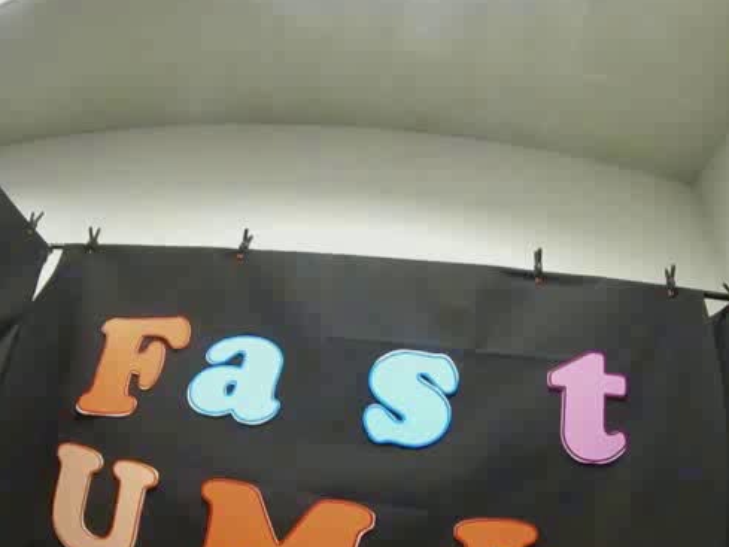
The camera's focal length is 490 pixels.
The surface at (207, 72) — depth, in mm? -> 2141 mm or so.
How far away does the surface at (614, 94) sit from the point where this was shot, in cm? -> The camera is 191.9 cm from the surface at (614, 94).
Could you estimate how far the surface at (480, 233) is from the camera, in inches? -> Depth: 76.3 in.
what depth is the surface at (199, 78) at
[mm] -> Depth: 2178 mm.
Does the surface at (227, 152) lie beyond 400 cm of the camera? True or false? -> false
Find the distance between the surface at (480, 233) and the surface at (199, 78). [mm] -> I'd say 1664 mm.
